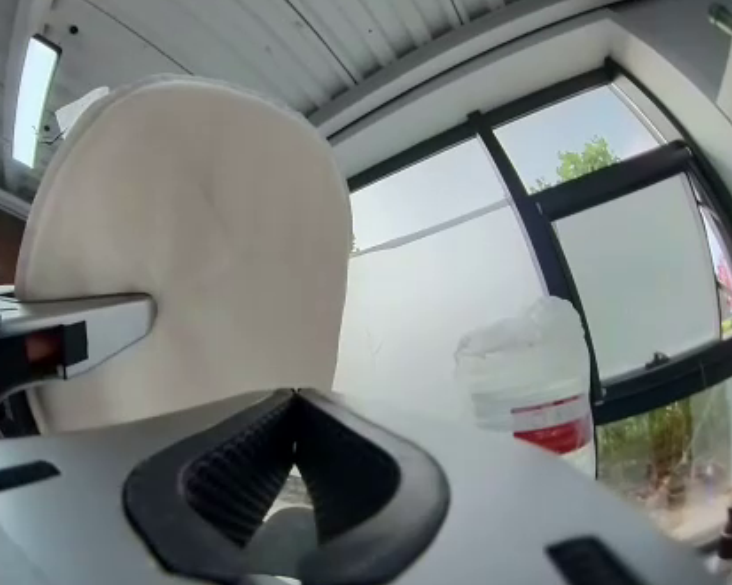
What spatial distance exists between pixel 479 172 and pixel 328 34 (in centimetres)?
111.5

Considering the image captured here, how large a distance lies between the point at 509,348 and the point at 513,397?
8.6 cm

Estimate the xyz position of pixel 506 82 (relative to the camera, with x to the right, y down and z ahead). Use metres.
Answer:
(0.827, -1.080, 1.199)

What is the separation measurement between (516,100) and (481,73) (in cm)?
30.7

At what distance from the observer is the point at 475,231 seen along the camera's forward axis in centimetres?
130.5

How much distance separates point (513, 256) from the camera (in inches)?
46.71

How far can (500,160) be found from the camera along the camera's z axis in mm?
1220

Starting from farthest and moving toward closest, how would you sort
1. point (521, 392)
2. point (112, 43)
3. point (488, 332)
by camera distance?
1. point (112, 43)
2. point (488, 332)
3. point (521, 392)

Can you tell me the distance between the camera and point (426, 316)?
130.9cm

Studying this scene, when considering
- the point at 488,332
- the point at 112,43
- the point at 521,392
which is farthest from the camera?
the point at 112,43

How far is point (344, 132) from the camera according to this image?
58.61 inches

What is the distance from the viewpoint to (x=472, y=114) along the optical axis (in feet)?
4.504

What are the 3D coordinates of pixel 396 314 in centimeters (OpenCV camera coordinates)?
(15.2, 11.1, 138.7)

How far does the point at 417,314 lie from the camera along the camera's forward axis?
4.378 ft

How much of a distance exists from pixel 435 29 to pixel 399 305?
5.073ft

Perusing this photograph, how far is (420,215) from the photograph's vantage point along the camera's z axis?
4.853 feet

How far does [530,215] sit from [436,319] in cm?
60.9

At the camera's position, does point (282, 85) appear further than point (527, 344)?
Yes

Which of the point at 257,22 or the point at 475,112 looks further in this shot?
the point at 475,112

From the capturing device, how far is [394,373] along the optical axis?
1.300 m

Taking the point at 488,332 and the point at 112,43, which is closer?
the point at 488,332

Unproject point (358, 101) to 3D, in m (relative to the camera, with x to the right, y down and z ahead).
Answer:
(0.011, -1.086, 1.350)

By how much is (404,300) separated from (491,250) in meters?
0.470
